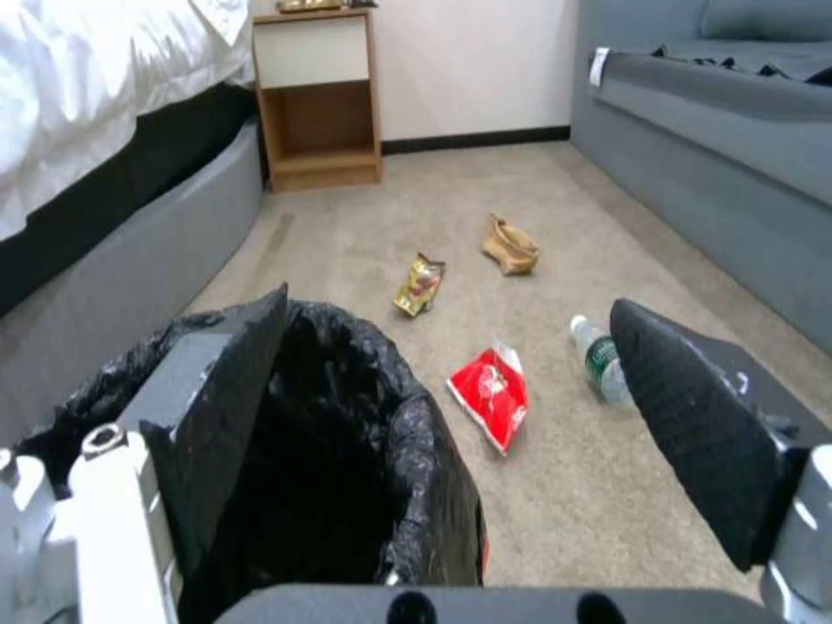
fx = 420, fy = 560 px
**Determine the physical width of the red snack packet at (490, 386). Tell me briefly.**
About 0.093 m across.

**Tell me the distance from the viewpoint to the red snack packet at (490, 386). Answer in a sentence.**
It's about 0.650 m away.

